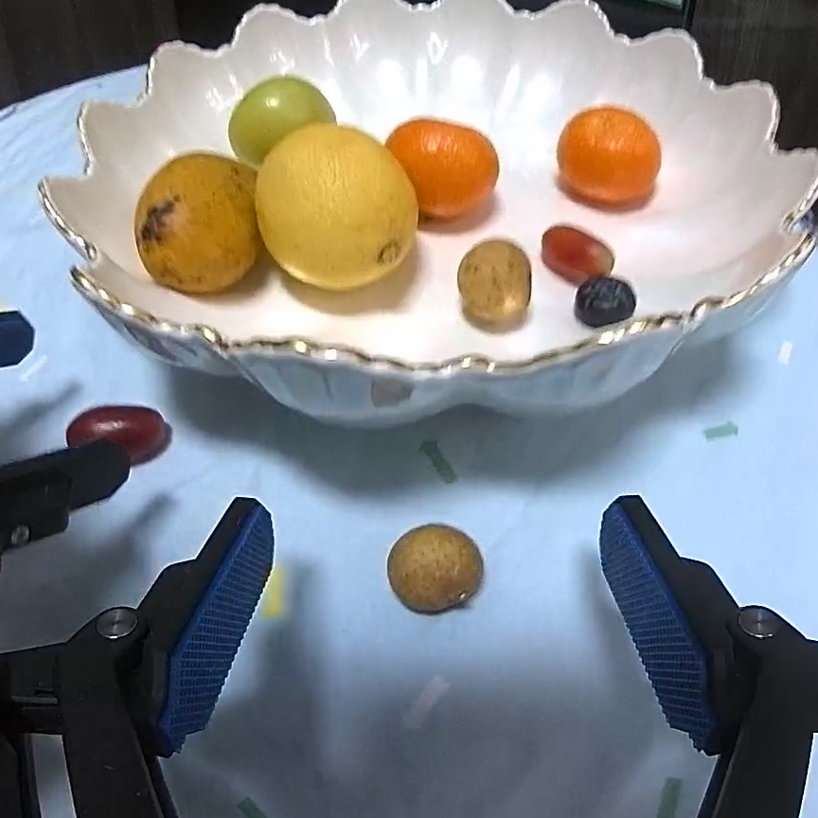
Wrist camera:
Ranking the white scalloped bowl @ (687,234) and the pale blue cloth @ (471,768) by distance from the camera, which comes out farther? the white scalloped bowl
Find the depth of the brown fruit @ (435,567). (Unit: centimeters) 12.9 cm
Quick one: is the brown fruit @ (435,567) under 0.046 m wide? yes
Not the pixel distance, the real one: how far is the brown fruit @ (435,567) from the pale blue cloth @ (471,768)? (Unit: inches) 2.0 in
